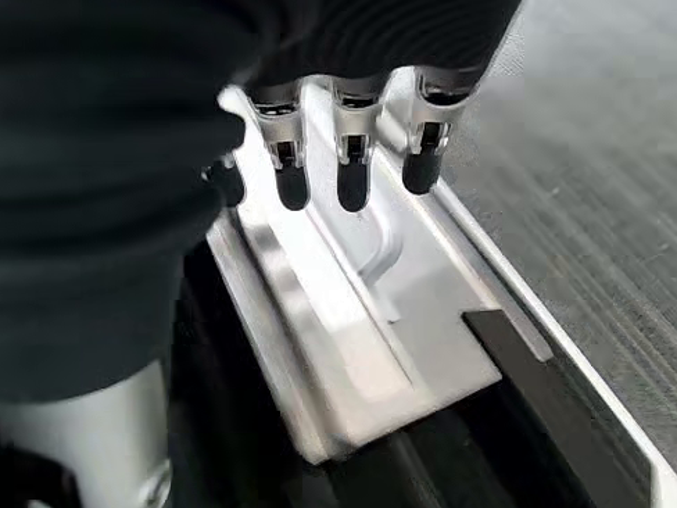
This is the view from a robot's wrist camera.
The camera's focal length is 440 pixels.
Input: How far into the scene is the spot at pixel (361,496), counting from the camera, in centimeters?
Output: 12 centimeters
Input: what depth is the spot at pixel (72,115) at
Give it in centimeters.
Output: 5 centimeters
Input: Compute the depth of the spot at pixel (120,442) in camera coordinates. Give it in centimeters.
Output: 7 centimeters
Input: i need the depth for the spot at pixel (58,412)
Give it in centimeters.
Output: 7 centimeters
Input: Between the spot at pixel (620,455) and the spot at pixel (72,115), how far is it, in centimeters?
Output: 17 centimeters
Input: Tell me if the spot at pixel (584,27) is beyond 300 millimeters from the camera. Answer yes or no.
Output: yes
